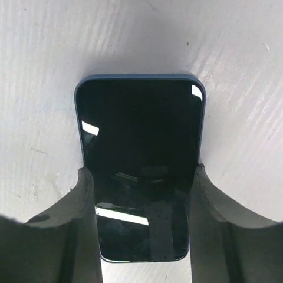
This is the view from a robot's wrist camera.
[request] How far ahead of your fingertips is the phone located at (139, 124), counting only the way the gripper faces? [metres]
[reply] 0.008 m.
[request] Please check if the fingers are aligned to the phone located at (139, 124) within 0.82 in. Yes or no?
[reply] No.
